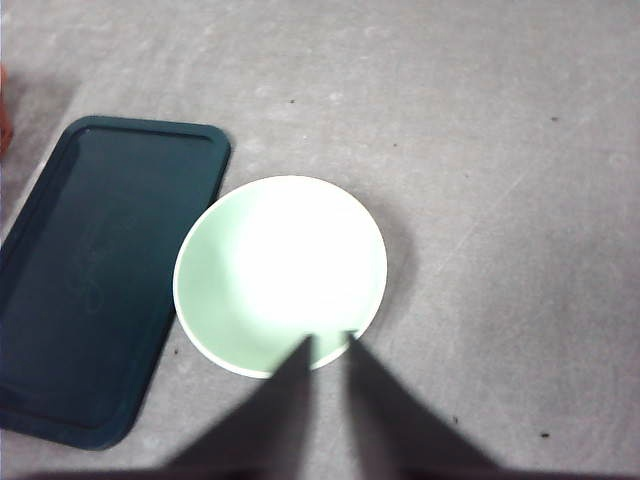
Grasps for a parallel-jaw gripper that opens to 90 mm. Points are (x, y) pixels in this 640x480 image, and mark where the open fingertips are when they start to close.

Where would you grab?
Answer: [[171, 256], [250, 257]]

